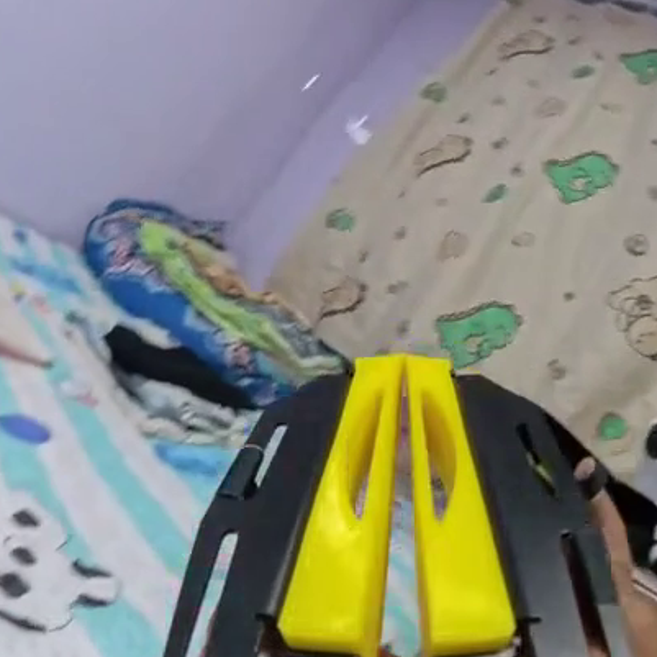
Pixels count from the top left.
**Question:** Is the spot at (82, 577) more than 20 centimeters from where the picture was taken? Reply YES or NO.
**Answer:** YES

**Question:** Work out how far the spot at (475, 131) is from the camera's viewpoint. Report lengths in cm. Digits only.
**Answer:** 227.2

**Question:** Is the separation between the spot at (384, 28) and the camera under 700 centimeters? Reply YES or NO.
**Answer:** YES

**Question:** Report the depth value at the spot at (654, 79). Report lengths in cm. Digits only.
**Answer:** 189.5

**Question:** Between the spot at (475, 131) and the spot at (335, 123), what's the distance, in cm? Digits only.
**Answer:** 98.8

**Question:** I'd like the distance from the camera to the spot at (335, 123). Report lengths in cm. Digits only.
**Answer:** 286.1

